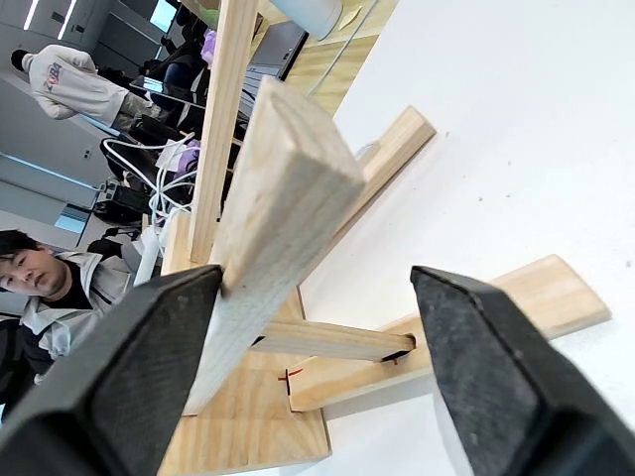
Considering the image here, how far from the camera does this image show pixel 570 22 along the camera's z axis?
19.4 cm

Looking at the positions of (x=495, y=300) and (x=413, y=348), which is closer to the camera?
(x=495, y=300)

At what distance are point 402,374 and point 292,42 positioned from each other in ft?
2.172

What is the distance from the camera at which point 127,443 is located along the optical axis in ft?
0.185

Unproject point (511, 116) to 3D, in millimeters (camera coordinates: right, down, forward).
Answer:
(134, -96, 208)

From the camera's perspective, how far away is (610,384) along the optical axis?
13.4 centimetres

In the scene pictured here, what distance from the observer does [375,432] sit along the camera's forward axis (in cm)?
21.3

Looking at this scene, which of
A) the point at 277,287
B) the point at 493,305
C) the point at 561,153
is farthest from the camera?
the point at 561,153

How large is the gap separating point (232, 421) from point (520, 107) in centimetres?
29.4

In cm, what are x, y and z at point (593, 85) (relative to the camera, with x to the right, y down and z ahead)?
(16.2, -10.0, 17.4)

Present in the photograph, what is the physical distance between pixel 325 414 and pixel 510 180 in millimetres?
223

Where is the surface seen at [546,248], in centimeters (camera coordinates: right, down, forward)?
(12.9, -0.4, 17.0)

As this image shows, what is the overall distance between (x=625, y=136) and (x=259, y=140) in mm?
198

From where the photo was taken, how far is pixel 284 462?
218 millimetres

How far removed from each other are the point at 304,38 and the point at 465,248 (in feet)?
1.894

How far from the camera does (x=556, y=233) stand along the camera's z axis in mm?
168

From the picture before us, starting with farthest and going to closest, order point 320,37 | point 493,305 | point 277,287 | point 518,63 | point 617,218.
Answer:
point 320,37
point 518,63
point 617,218
point 277,287
point 493,305

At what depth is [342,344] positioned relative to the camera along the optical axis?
156mm

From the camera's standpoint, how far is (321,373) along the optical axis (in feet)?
0.767

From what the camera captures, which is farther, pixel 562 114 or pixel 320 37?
pixel 320 37

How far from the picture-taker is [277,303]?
10.0cm

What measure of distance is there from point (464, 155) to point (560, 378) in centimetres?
21.0

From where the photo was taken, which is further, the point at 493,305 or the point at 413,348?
the point at 413,348
